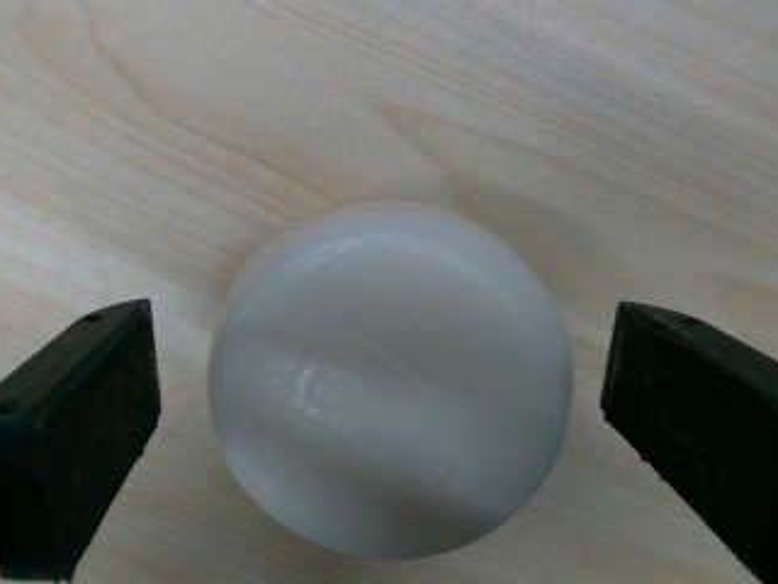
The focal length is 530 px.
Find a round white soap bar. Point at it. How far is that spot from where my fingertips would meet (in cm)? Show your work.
Where the fingertips would meet: at (374, 322), depth ≈ 11.2 cm
Round white soap bar: at (392, 371), depth ≈ 8.2 cm
Forward = object depth − fingertip depth = 8.2 − 11.2 = -3.0 cm
Right of the fingertips ≈ 0.1 cm
Down from the fingertips ≈ 0.6 cm
Straight-line distance = √(forward² + right² + down²) = √((-3.0)² + 0.1² + 0.6²) = 3.1 cm
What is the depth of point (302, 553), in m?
0.139
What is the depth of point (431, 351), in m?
0.082
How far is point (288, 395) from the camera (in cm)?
8.4
